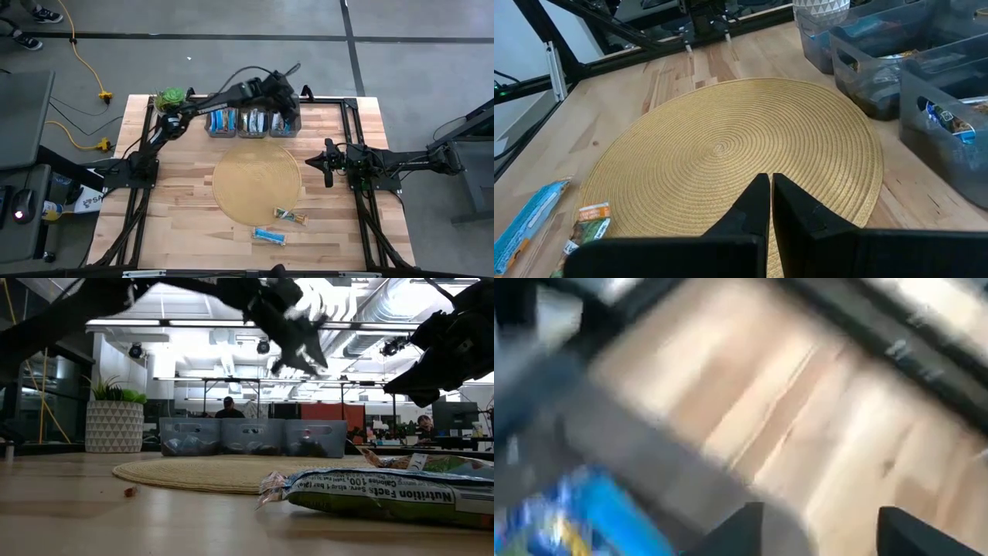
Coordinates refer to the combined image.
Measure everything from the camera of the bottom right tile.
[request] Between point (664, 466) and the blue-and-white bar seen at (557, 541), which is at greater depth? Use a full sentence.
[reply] Given point (664, 466) and the blue-and-white bar seen at (557, 541), the farther one from the lens is point (664, 466).
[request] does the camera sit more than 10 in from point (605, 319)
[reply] Yes.
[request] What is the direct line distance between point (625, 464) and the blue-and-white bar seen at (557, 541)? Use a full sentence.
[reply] Taking depth into account, point (625, 464) and the blue-and-white bar seen at (557, 541) are 7.2 cm apart.
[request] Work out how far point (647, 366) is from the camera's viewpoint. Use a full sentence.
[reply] From where the picture was taken, point (647, 366) is about 33.5 cm away.
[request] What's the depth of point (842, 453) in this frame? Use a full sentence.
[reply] Relative to the camera, point (842, 453) sits at a depth of 34.0 cm.
